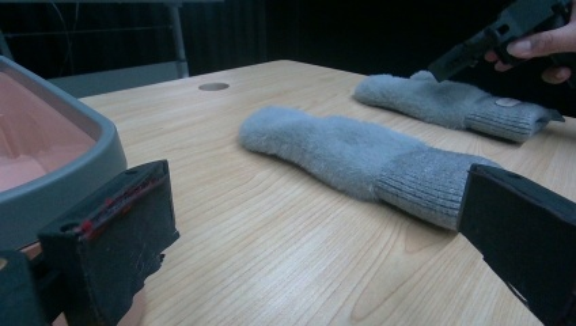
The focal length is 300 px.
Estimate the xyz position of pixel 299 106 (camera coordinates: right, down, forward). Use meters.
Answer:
(0.016, -0.078, 0.405)

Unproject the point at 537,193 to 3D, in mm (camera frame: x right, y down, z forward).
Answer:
(60, 7, 71)

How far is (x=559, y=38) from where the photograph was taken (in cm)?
27.2

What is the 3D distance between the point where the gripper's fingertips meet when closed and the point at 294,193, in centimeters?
11.6

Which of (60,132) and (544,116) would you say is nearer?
(60,132)

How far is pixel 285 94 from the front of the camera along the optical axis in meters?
0.45

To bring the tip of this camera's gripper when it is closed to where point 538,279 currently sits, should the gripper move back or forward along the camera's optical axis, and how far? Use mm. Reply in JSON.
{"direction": "back", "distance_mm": 46}

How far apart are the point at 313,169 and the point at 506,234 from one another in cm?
17.0

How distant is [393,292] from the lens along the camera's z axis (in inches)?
6.00

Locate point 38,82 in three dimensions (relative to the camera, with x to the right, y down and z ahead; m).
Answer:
(-0.145, -0.047, 0.170)

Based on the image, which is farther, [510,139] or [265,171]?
[510,139]

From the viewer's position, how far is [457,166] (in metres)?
0.19

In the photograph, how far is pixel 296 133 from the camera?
0.831 feet

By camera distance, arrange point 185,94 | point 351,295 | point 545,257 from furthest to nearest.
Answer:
point 185,94, point 351,295, point 545,257

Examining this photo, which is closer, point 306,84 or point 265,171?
point 265,171

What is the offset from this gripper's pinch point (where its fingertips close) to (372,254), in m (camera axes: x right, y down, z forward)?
(0.041, 0.047, 0.061)

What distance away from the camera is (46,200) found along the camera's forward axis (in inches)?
3.17

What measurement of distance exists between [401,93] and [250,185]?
0.26m

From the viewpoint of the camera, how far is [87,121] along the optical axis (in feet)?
0.42

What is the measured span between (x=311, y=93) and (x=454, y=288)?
356mm

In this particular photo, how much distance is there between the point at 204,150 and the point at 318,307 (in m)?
0.19

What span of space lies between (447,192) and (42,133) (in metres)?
0.28

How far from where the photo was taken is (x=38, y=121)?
0.20 m

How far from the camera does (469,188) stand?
0.288 feet

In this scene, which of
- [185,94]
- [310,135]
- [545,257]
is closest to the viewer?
[545,257]

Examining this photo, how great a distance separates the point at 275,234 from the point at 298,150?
84 mm

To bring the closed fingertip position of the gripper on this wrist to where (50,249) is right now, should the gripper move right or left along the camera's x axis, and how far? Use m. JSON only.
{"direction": "left", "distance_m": 0.052}
